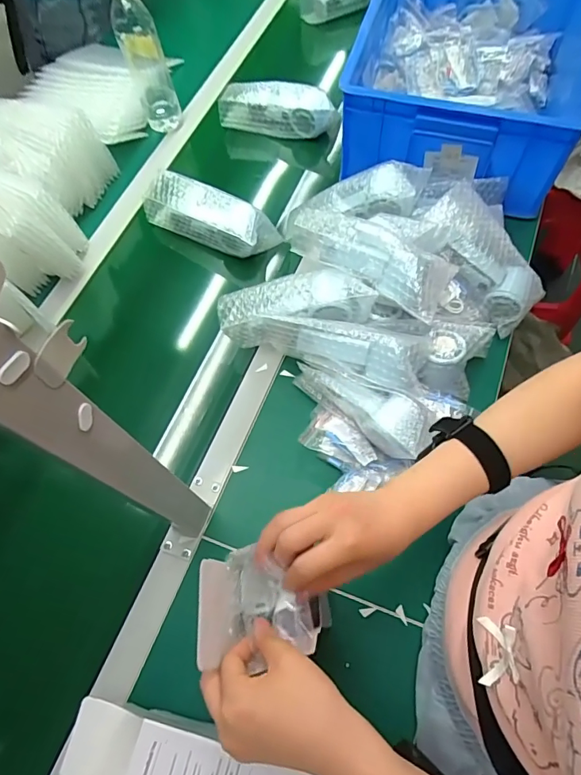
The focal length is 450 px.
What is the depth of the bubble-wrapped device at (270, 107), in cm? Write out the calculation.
Edges: (217, 104), (339, 115)
Actual size ≈ 22.2 cm
Apparent size = √((339 − 217)² + (115 − 104)²) = 122 px
Distance from the camera = focal length × actual size ÷ apparent size = 450 × 22.2 ÷ 122 = 81.9 cm
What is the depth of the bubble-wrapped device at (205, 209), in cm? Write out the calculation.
Edges: (149, 189), (281, 242)
Actual size ≈ 22.8 cm
Apparent size = √((281 − 149)² + (242 − 189)²) = 142 px
Distance from the camera = focal length × actual size ÷ apparent size = 450 × 22.8 ÷ 142 = 72.3 cm
